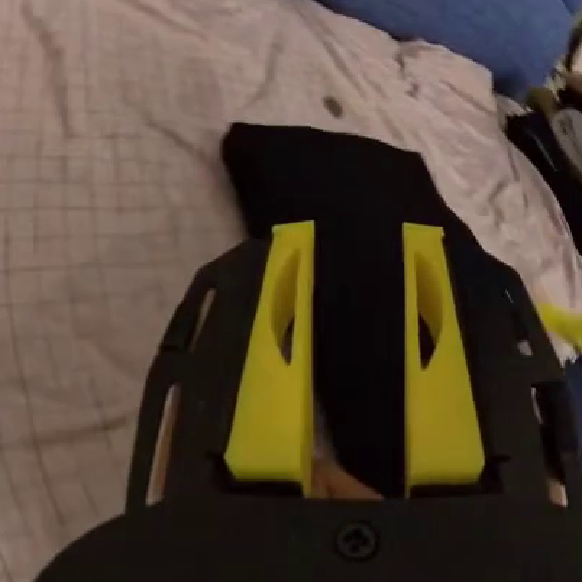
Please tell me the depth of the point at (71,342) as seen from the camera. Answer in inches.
Roughly 11 inches.

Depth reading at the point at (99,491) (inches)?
It's roughly 10 inches from the lens.

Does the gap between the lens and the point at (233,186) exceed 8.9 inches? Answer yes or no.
yes

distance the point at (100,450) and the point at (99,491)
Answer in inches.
Somewhere around 1 inch.

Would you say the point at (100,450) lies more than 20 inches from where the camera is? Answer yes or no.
no

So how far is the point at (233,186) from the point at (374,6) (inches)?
Around 27 inches.

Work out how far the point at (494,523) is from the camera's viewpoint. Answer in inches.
About 2 inches from the camera.

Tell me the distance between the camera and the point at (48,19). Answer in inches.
Close to 15 inches.

